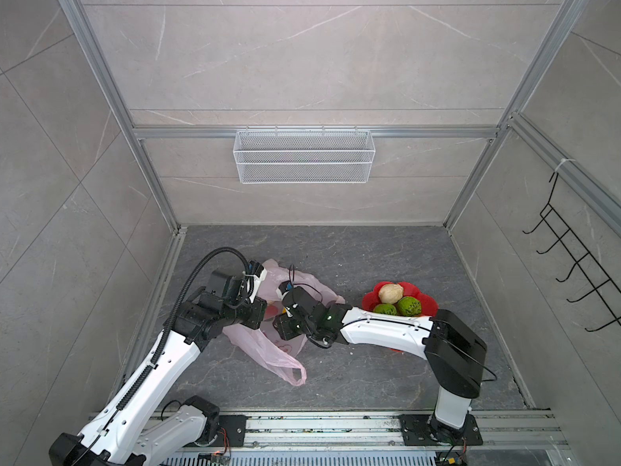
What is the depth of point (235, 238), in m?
1.189
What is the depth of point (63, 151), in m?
0.675
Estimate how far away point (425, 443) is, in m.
0.730
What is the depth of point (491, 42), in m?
0.769
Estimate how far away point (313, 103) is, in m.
0.876
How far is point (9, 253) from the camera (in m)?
0.561
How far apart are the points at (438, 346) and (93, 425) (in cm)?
51.6
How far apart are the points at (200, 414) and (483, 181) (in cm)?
116.9
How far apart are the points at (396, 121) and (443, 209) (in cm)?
47.1
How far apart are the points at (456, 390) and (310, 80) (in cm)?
83.4
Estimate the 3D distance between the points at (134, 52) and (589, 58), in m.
1.131
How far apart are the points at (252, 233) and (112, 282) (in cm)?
53.1
